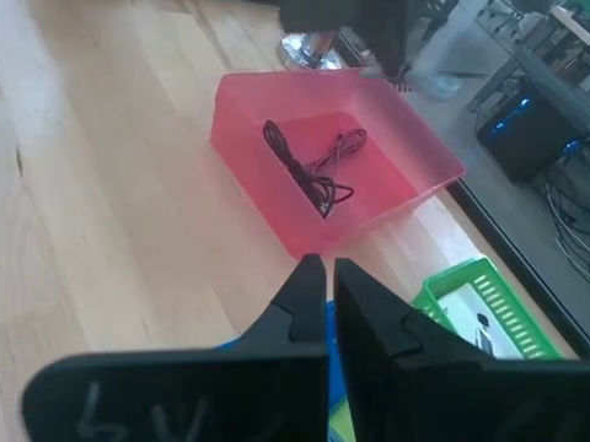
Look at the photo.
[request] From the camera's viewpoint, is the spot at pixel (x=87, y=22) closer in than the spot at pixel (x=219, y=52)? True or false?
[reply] true
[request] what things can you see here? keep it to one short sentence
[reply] a pinkish-red bin with dark cables in it, a green basket, something blue, a black gripper, a wooden table and a dark box with blue lights.
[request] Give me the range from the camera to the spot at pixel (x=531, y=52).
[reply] 313 centimetres
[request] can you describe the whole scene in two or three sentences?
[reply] the camera looks down at a tilted angle over a light wood table, with a black two-fingered gripper at the bottom of the view. a pinkish-red bin with bundled dark cables sits on the table, with a green slotted basket to the right and something blue partly hidden behind the gripper. past the table edge there's a grey surface with a dark box showing blue lights and some loose wires, and a blurry dark shape hangs over the top of the bin.
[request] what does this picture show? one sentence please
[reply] a black gripper is over a light wooden tabletop, with a pinkish-red bin holding dark cables ahead of it and a green basket off to the right.
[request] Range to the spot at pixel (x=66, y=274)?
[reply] 27 centimetres
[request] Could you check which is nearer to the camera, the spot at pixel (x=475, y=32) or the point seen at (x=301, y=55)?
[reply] the point seen at (x=301, y=55)
